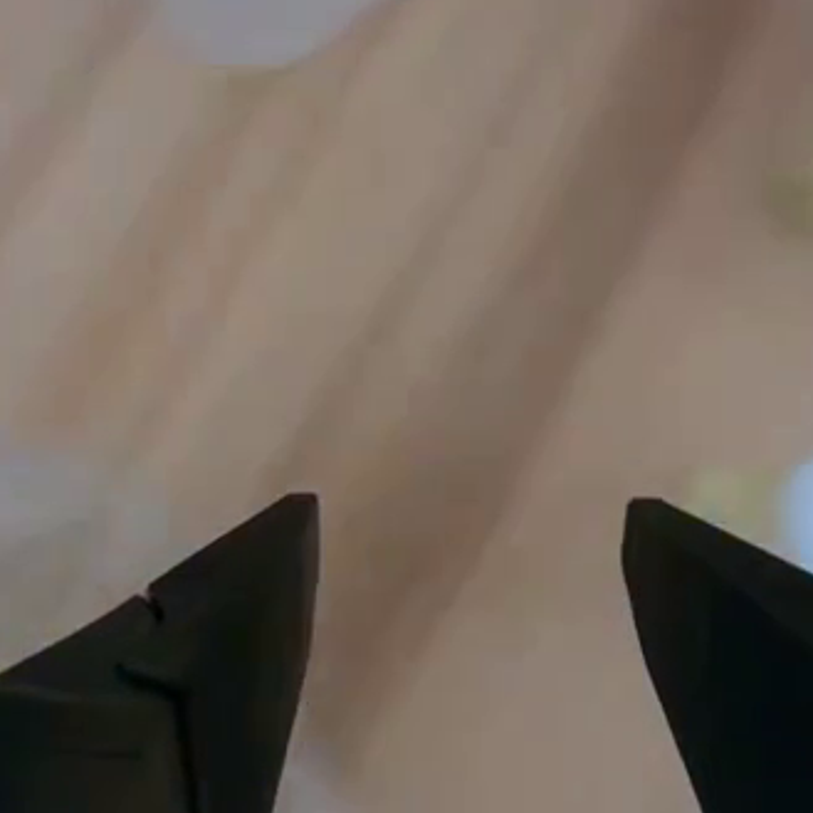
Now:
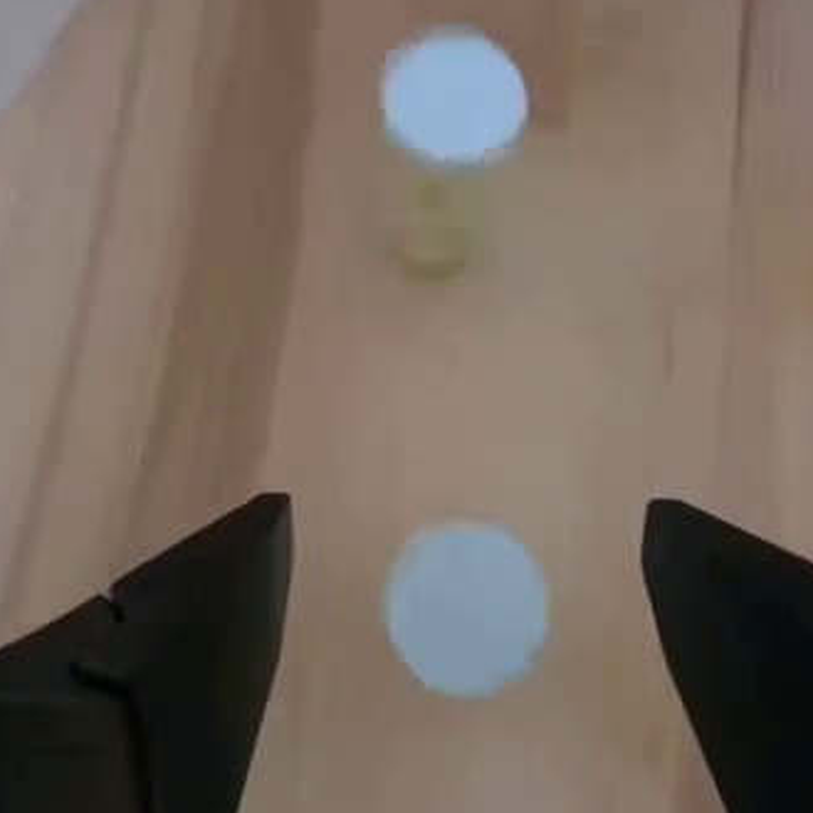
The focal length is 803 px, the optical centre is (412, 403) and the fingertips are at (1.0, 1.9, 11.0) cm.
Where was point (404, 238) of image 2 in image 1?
[812, 189]
